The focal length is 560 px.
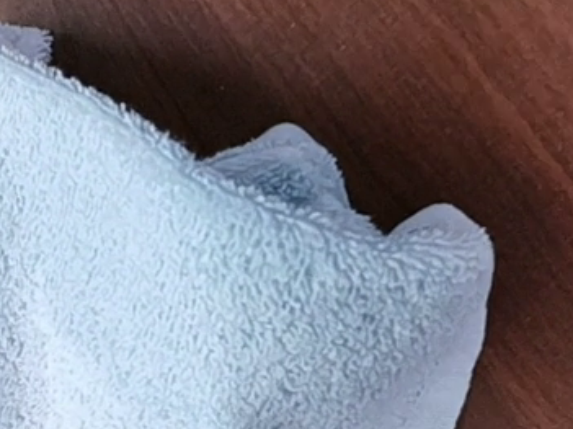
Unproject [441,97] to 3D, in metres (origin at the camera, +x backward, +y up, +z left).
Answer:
(-0.138, 0.031, -0.040)

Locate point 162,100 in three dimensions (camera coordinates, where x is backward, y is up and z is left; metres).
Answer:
(-0.157, 0.033, 0.037)

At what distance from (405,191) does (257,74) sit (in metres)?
0.052

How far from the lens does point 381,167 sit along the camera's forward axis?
143 mm

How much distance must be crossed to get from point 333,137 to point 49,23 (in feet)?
0.337

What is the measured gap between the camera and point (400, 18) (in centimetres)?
13.9

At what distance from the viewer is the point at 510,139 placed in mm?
135

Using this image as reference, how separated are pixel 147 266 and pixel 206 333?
0.059 ft

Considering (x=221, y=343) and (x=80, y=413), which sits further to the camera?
(x=80, y=413)

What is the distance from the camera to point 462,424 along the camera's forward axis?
14.3 cm

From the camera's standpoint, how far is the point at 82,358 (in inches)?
5.02

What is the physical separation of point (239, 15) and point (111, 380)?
102mm

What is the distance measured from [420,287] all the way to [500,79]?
0.067 metres

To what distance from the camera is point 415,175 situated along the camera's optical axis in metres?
0.141

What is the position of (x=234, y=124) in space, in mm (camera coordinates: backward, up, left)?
(-152, 25, 15)

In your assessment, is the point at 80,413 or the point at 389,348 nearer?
the point at 389,348

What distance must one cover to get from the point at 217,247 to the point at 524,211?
0.267 ft

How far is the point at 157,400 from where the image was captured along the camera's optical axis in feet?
0.392

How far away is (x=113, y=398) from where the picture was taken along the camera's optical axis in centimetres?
12.6

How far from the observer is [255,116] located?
150 millimetres

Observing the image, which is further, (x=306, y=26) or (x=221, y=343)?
(x=306, y=26)
